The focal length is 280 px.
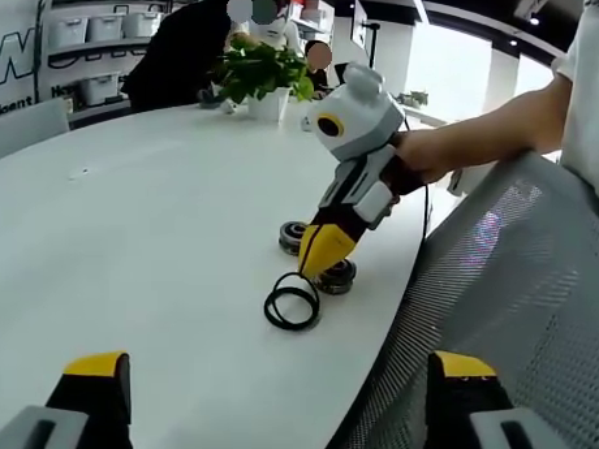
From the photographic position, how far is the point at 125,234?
28.1 centimetres

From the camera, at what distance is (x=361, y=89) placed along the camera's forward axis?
0.22 metres

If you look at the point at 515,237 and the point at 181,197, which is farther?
the point at 181,197

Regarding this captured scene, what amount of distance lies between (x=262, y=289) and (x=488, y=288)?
0.664 ft

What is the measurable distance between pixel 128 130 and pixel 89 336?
0.78 meters

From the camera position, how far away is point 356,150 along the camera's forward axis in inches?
9.91

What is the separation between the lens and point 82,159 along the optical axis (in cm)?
48.8

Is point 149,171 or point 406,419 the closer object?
point 406,419

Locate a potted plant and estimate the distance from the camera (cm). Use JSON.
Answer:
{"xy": [257, 74], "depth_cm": 79.1}

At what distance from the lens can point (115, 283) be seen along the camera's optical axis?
21.6 cm

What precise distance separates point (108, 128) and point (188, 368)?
969mm

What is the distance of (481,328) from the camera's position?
16.2cm

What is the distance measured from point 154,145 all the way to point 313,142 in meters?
0.41

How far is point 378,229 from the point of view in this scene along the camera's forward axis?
0.36m

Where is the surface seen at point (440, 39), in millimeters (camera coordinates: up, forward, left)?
(3611, 3936, -2786)

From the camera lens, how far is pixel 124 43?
149.0cm

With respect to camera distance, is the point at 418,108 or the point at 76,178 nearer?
the point at 76,178

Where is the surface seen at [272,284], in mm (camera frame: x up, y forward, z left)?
(-56, 252, 25)
